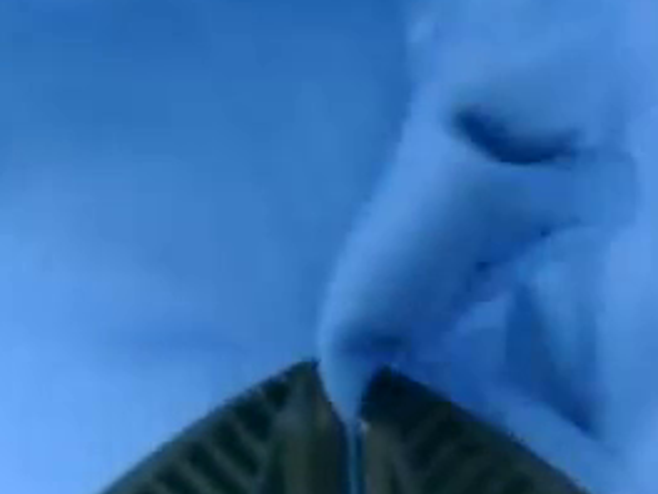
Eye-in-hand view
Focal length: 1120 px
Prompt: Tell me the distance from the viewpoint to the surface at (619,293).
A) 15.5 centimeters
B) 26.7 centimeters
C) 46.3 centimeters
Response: A) 15.5 centimeters

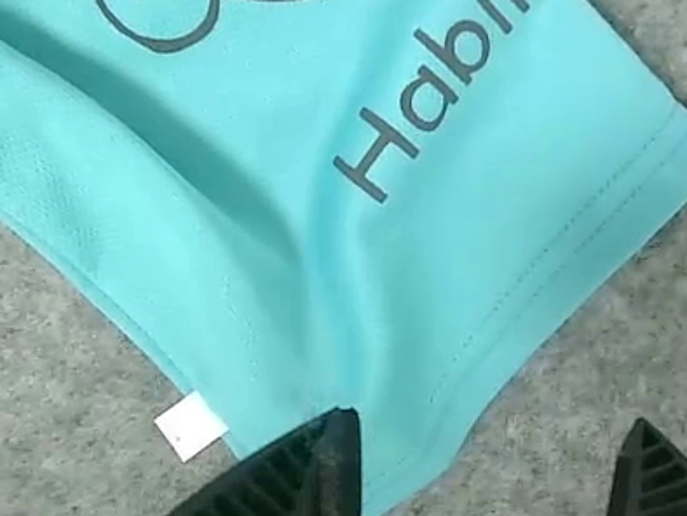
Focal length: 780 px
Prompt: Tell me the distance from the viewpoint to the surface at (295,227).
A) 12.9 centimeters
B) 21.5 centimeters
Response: B) 21.5 centimeters

